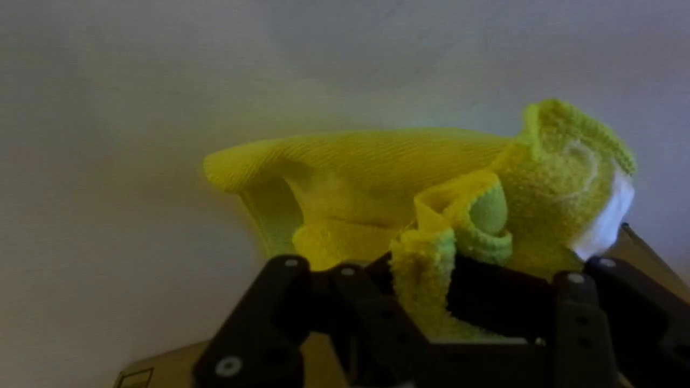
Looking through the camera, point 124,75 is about 221 millimetres away.
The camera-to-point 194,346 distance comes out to 371 millimetres.
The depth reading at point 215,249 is 303 millimetres.
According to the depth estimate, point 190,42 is 212 millimetres from the camera.
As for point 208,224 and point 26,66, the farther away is point 208,224.
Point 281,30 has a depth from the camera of 211 millimetres.
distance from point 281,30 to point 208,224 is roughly 148 millimetres
